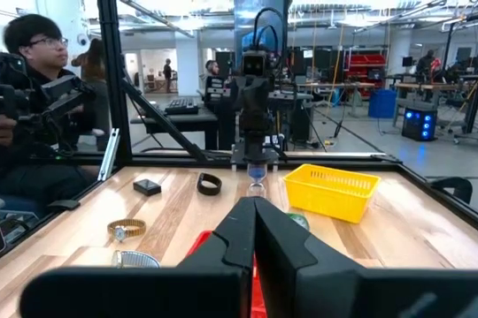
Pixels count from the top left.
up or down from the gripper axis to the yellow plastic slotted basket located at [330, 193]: down
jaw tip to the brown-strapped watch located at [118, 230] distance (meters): 0.387
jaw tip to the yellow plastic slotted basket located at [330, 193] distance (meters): 0.417
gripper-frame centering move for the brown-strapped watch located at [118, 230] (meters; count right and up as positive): [-0.178, -0.198]
